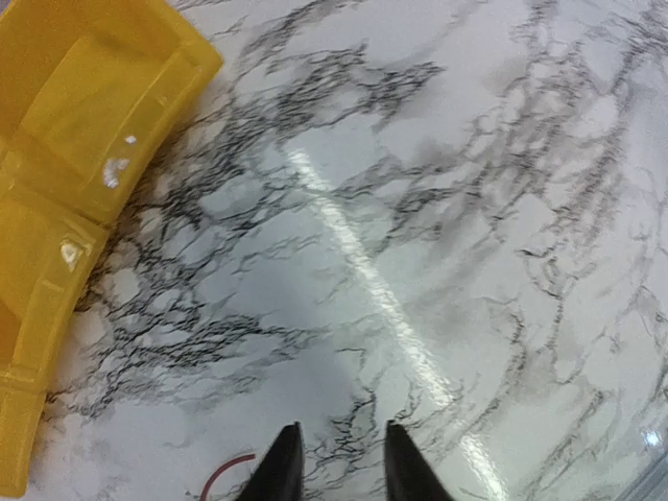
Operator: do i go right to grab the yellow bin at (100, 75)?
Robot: no
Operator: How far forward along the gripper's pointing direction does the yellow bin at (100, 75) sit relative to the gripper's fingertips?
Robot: 0.178 m
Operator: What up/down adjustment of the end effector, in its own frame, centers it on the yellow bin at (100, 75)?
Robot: 0.129 m up
